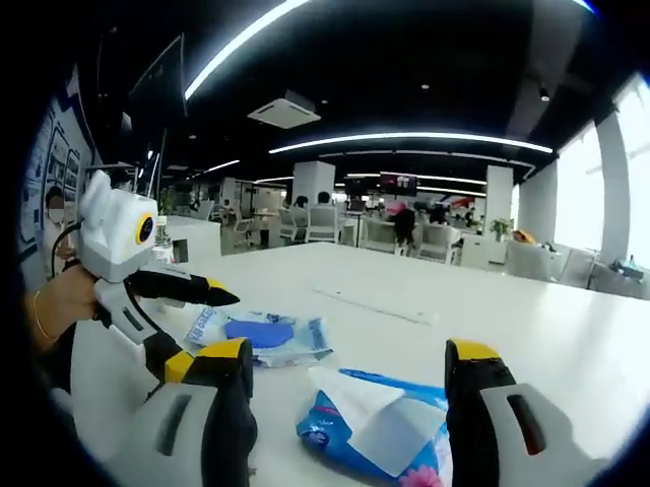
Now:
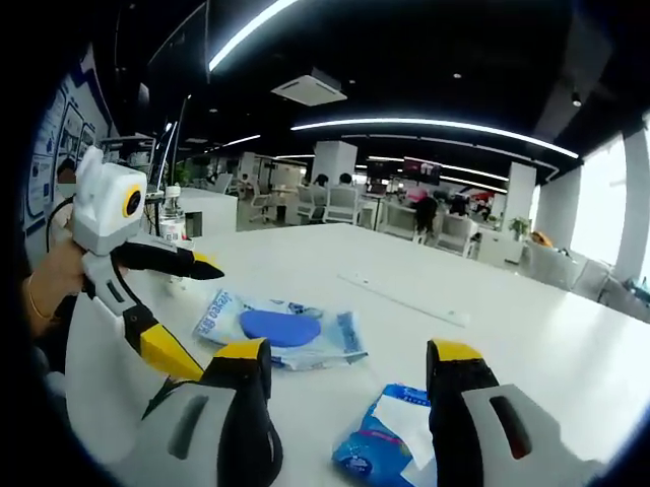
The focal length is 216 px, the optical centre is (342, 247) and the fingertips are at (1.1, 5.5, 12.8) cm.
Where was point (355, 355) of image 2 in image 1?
[321, 352]
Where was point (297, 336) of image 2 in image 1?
[273, 339]
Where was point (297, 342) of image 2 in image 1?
[272, 344]
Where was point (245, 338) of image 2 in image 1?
[226, 340]
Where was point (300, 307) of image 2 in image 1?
[276, 317]
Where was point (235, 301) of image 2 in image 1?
[219, 314]
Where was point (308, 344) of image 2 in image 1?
[282, 345]
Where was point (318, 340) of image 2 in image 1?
[291, 341]
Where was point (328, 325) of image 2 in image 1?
[300, 329]
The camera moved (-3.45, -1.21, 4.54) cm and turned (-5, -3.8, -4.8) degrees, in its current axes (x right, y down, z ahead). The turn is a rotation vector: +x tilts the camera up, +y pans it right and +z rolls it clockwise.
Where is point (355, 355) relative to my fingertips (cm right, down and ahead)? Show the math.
Match in image 1: (321, 352)
Lens distortion: too large to triangulate
Depth by eye ≈ 22.4 cm
Right of the camera ≈ 1.4 cm
Down from the camera ≈ 12.4 cm
From the fingertips = (right, down, depth) - fingertips = (1.4, 12.4, 22.4) - (1.1, 5.5, 12.8) = (0.3, 6.9, 9.6) cm
Between the fingers? no
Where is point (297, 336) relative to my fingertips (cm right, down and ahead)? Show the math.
Match in image 1: (273, 339)
Lens distortion: too large to triangulate
Depth by eye ≈ 24.4 cm
Right of the camera ≈ -5.6 cm
Down from the camera ≈ 10.9 cm
From the fingertips = (right, down, depth) - fingertips = (-5.6, 10.9, 24.4) - (1.1, 5.5, 12.8) = (-6.7, 5.4, 11.6) cm
Between the fingers? no
